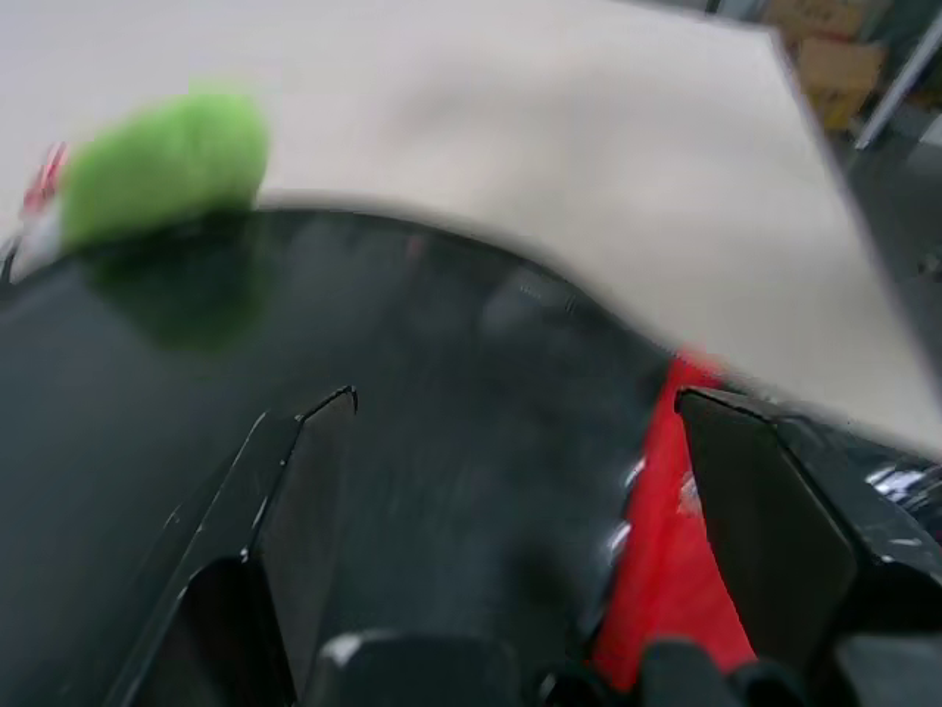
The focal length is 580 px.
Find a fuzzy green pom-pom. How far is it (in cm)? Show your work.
Pixel: (187, 158)
Edges: (145, 110), (174, 222)
Span in pixels = sqrt((174 - 145)^2 + (222 - 110)^2) = 116 px
True span: about 3.1 cm
Depth = focal length * true span / span in pixels = 580 * 3.1 / 116 = 15.5 cm
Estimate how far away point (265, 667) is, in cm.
6.2
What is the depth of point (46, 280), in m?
0.154
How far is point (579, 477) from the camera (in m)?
0.137
